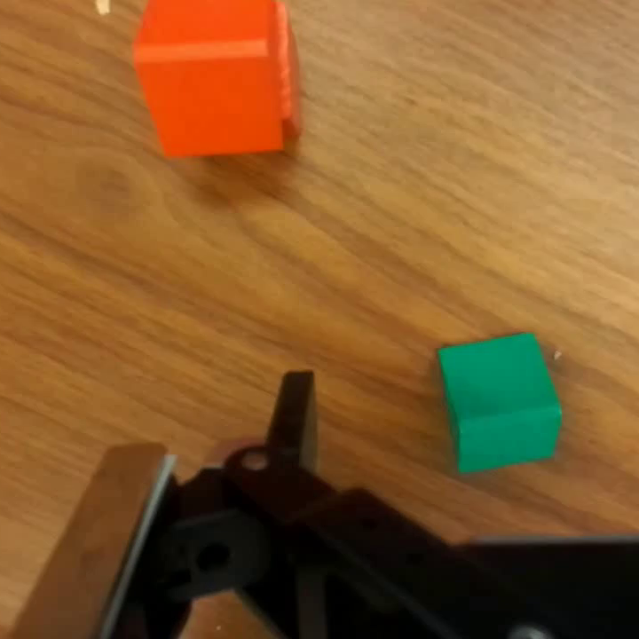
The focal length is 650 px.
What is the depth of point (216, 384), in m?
0.191
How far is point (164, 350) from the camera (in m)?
0.190
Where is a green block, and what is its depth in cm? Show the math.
Position in the image: (500, 403)
Opposite edges: (490, 339), (513, 464)
Size in the image = sqrt((513 - 490)**2 + (464 - 339)**2) = 127 px
True size ~ 3.6 cm
Depth = focal length * true size / size in the image = 650 * 3.6 / 127 = 18.4 cm
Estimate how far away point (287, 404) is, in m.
0.144
